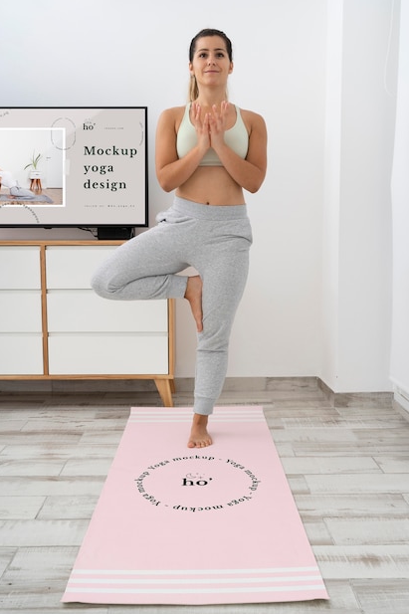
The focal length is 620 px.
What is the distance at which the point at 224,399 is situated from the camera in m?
3.09

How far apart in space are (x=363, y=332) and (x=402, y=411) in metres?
0.40

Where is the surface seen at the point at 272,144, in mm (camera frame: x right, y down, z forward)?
(346, -830, 3152)

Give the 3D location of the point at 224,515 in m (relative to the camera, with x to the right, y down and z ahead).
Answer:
(0.06, 0.60, 1.78)

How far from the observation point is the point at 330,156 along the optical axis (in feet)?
9.98

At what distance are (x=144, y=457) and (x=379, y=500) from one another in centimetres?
83

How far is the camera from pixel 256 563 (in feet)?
4.96

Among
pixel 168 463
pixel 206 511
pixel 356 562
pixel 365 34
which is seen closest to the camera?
pixel 356 562

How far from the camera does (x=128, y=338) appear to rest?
2876mm

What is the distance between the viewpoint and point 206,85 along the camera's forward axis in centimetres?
220

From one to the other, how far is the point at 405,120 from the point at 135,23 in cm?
146

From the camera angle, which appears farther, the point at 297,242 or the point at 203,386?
the point at 297,242

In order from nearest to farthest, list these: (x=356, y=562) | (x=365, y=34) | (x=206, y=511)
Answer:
(x=356, y=562)
(x=206, y=511)
(x=365, y=34)

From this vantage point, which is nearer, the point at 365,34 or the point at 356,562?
the point at 356,562

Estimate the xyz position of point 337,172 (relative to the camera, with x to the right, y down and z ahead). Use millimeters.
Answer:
(633, -637, 2921)

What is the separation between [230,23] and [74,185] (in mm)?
1136

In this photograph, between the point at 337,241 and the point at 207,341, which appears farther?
the point at 337,241

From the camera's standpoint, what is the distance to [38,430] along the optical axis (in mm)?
2608

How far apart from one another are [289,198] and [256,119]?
96 centimetres

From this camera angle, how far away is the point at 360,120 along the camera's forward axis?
2850 mm

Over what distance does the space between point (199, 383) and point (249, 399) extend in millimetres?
828

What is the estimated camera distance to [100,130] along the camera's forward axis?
2955mm

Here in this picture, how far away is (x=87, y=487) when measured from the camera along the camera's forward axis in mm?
2007
